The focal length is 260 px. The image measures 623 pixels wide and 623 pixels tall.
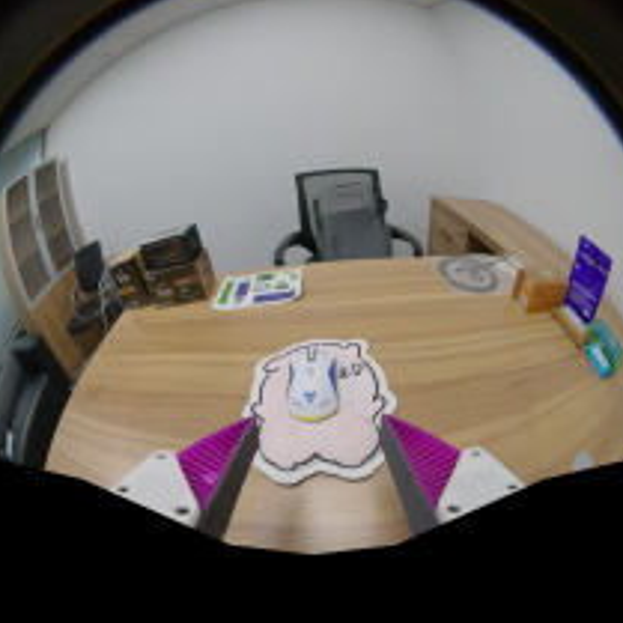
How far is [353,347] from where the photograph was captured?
0.401 metres

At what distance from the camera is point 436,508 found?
59mm

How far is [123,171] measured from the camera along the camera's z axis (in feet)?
4.349

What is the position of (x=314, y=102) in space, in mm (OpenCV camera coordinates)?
(15, -1254, 1182)

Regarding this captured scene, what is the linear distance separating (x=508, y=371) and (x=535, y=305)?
210 millimetres

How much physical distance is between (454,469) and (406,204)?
177.3cm

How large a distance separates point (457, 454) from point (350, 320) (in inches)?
14.86

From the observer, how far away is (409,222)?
64.25 inches

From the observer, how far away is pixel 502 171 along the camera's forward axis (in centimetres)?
130.4

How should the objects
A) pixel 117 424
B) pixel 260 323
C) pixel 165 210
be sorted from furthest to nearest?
pixel 165 210 → pixel 260 323 → pixel 117 424

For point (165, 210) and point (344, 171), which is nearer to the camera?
point (344, 171)

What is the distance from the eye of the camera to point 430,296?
492 mm

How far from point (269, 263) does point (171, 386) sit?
152.6 centimetres

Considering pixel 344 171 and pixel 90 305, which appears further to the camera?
pixel 90 305

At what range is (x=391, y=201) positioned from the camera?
1.556 m

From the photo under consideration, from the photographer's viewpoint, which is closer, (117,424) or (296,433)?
(296,433)

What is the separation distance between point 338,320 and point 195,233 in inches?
14.79

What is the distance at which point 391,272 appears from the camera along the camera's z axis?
0.580 m

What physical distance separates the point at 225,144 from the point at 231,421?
5.345 feet

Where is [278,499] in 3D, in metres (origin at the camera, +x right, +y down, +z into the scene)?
(-0.037, 0.205, 0.230)

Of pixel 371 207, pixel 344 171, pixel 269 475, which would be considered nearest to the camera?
pixel 269 475

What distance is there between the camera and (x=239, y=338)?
45.9cm

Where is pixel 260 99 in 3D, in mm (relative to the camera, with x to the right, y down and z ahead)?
(-310, -1291, 1159)
